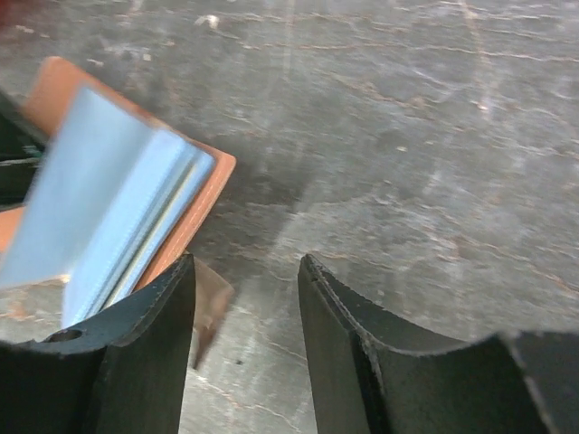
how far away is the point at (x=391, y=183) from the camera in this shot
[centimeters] 18.5 cm
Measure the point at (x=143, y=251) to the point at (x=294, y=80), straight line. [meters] 0.113 m
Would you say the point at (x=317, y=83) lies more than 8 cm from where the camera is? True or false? true
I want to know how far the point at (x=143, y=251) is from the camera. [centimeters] 14.4 cm
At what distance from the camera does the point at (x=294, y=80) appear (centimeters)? 19.8 cm
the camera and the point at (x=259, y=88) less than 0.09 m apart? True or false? false
